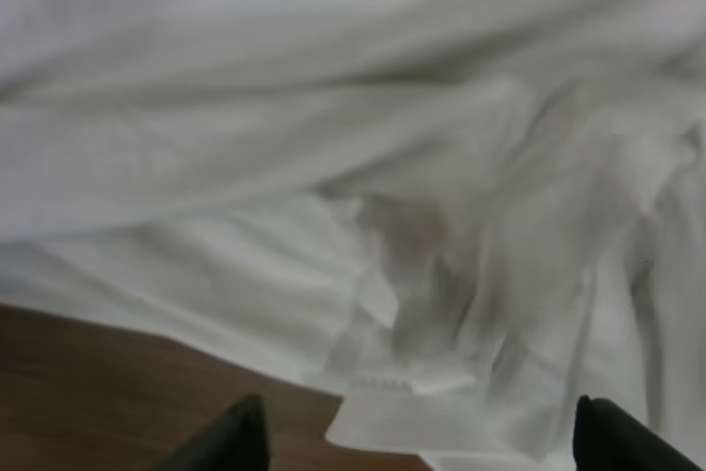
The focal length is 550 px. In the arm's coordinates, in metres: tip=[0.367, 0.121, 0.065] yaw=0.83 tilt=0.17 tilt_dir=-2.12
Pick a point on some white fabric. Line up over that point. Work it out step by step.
White fabric: pixel (466, 164)
Where the gripper would land: (477, 222)
Gap right in the image ≈ -0.003 m
Gap up in the image ≈ 0.019 m
Image right, in the arm's axes = (cos(yaw), sin(yaw)) = (cos(0.83), sin(0.83)) = (0.675, 0.738)
Image up, in the arm's axes = (-sin(yaw), cos(yaw)) = (-0.738, 0.675)
Move = gap right × image right + gap up × image up = -0.003 × (0.675, 0.738) + 0.019 × (-0.738, 0.675) = (-0.016, 0.011) m
Target = tip + move = (0.367, 0.121) + (-0.016, 0.011) = (0.351, 0.132) m
Distance to move = √((-0.016)² + 0.011²) = 0.019 m
Already lined up (within 0.02 m)? 0.019 < 0.02, so yes
